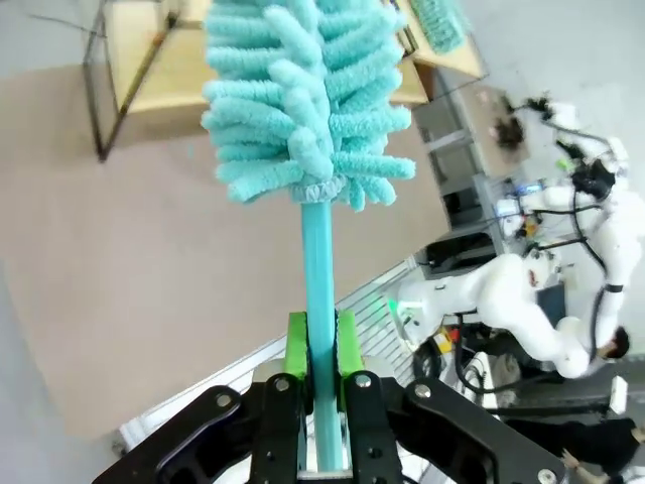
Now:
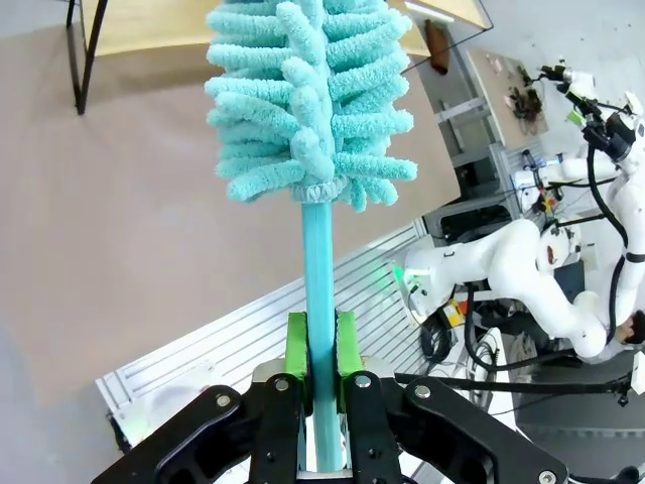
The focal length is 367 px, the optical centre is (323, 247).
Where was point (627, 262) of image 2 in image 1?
[607, 292]
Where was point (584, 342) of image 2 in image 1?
[566, 364]
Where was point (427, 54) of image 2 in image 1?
[423, 100]
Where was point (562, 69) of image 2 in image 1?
[546, 101]
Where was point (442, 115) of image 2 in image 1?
[430, 146]
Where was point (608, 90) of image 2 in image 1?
[588, 115]
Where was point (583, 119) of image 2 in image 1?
[568, 163]
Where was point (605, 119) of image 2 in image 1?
[588, 165]
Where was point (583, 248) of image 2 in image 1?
[563, 269]
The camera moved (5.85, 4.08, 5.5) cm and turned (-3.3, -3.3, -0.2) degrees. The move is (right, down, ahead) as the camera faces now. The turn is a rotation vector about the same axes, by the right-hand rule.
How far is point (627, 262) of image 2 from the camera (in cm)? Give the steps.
Match in image 1: (607, 292)
Lens distortion: too large to triangulate
Depth by eye ≈ 63.2 cm
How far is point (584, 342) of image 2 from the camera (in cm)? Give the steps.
Match in image 1: (566, 364)
Lens distortion: too large to triangulate
Depth by eye ≈ 79.0 cm
